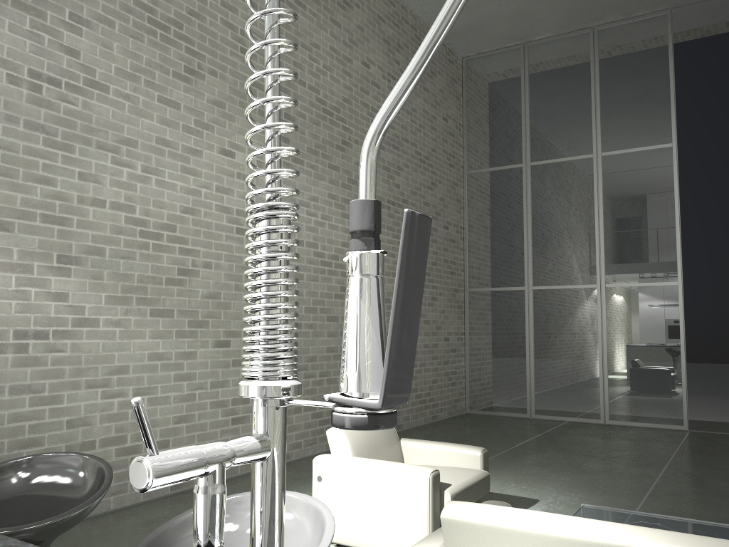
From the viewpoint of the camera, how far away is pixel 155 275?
199 inches

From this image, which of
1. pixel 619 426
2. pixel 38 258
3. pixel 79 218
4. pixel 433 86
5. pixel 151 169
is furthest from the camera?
pixel 433 86

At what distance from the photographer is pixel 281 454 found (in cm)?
36

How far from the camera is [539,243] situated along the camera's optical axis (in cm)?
987

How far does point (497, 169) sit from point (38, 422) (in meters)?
7.98

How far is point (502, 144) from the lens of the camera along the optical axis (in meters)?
10.3

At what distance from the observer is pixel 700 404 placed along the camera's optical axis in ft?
38.7

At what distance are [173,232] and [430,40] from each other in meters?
5.17

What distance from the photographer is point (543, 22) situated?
9.57m

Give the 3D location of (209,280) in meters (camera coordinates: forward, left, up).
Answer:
(5.56, 1.36, -0.07)

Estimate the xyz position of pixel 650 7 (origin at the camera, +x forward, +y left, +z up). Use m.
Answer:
(9.12, -4.13, 3.84)

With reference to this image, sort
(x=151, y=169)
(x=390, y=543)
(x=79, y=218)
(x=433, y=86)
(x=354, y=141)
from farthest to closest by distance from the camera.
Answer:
(x=433, y=86) > (x=354, y=141) > (x=151, y=169) > (x=79, y=218) > (x=390, y=543)

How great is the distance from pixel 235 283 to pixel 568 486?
136 inches

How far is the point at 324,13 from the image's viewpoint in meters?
7.29

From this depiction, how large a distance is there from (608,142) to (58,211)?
25.7 feet

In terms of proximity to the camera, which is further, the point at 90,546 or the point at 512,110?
the point at 512,110

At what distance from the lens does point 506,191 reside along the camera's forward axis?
33.5 ft

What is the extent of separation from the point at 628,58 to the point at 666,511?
703cm

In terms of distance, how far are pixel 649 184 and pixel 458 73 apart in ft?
11.9

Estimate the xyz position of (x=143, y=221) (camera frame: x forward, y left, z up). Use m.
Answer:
(4.98, 1.75, 0.41)

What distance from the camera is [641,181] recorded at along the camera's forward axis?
916cm

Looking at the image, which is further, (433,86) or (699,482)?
(433,86)

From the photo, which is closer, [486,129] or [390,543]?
[390,543]
